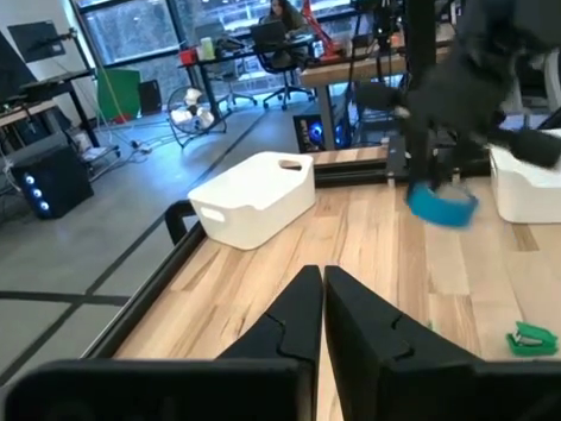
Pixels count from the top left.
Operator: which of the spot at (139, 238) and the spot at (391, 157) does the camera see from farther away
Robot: the spot at (139, 238)
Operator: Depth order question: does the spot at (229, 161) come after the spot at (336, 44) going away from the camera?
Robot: yep
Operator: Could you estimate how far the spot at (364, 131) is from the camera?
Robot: 3.06 meters
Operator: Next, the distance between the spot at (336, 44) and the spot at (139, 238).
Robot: 1.76 meters
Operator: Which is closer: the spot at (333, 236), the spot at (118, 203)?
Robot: the spot at (333, 236)
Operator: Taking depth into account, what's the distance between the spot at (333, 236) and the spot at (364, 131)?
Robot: 2.63 meters
